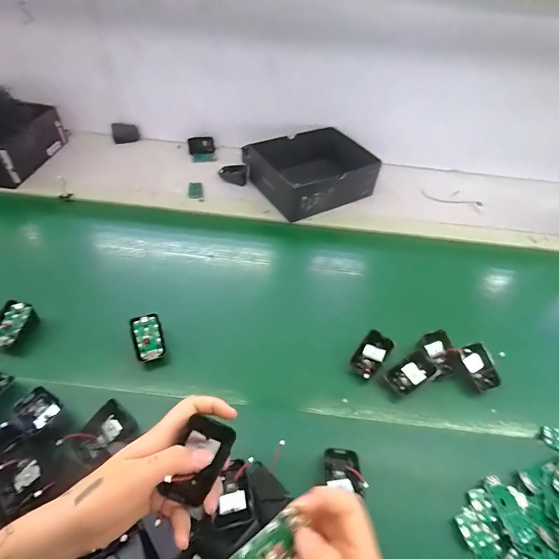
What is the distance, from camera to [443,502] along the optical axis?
16.31 inches

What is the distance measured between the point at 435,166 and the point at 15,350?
1035 millimetres

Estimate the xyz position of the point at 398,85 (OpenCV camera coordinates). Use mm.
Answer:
(308, -503, 890)

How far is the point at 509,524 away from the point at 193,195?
773mm

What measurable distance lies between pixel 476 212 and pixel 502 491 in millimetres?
625

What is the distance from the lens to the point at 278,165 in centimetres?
87.0

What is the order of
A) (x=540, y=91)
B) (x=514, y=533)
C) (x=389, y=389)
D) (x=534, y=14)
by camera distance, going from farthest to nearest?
(x=540, y=91), (x=534, y=14), (x=389, y=389), (x=514, y=533)

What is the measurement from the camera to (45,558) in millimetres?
246

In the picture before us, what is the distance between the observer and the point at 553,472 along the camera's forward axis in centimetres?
42.4

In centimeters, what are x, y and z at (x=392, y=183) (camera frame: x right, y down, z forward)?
(27.8, -23.6, 84.2)

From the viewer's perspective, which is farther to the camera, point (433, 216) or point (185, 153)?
point (185, 153)

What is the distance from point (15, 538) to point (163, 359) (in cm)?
26.5

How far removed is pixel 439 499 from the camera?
417 mm

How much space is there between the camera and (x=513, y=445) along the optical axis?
455 mm

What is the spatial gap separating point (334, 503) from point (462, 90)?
96.9cm

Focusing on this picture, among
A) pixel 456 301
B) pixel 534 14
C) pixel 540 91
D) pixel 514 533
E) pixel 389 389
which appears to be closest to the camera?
pixel 514 533

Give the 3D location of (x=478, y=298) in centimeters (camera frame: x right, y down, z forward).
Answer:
(38.7, 3.7, 67.0)

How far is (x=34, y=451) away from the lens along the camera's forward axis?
15.46 inches

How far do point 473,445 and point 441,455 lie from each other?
4.7 cm

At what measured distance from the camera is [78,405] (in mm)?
507

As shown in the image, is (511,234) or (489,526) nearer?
(489,526)

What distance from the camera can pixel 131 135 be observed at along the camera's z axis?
0.92 m
